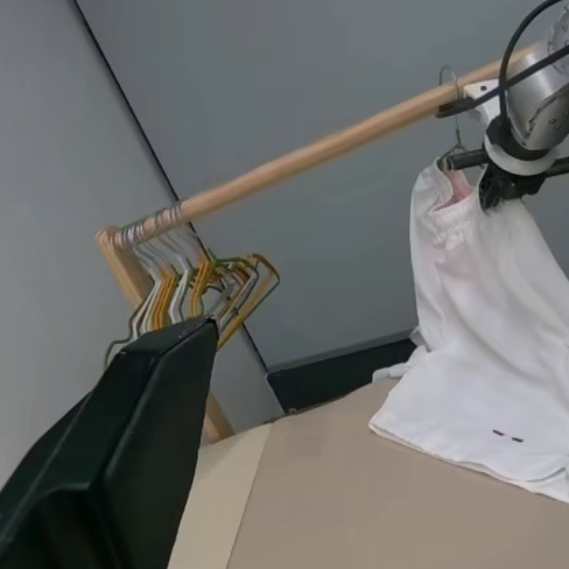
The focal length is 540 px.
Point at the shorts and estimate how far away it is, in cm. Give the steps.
Pixel: (489, 347)
Edges: (479, 470), (531, 216)
Apparent span = √((531 - 479)² + (470 - 216)²) = 259 px
Real span ≈ 26.5 cm
Depth = focal length · real span / apparent span = 540 · 26.5 / 259 = 55.3 cm
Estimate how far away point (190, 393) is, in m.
0.085
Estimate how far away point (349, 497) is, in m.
0.522
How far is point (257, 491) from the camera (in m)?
0.598
